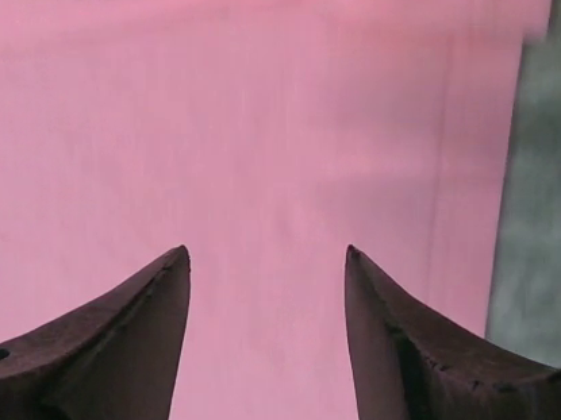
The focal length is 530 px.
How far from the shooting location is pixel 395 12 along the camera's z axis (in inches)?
7.17

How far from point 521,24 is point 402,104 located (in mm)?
46

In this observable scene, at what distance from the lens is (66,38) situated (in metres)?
0.225

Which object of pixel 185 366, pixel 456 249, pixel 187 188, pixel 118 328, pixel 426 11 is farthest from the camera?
pixel 185 366

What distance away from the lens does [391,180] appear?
0.670 ft

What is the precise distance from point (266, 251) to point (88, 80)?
107mm

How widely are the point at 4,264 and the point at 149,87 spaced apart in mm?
136

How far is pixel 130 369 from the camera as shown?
0.310 ft

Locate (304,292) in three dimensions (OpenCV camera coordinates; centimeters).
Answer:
(1.1, 3.6, 23.4)

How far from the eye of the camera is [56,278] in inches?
10.83

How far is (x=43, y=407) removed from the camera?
62mm

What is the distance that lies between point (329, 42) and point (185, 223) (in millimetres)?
102

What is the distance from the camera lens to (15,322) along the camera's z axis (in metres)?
0.299

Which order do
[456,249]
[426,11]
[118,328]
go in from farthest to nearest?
[456,249], [426,11], [118,328]

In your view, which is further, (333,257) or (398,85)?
(333,257)

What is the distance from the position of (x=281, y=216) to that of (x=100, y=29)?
0.357 ft

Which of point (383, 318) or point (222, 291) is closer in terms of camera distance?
point (383, 318)

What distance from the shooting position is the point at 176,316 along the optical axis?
13.2 centimetres

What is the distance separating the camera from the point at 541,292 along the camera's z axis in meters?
0.202

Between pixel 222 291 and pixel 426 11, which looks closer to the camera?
pixel 426 11

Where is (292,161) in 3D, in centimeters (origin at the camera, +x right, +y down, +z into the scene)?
(0.5, -2.0, 21.4)

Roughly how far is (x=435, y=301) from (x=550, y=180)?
0.213ft

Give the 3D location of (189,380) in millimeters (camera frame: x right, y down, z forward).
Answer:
(-46, 87, 275)
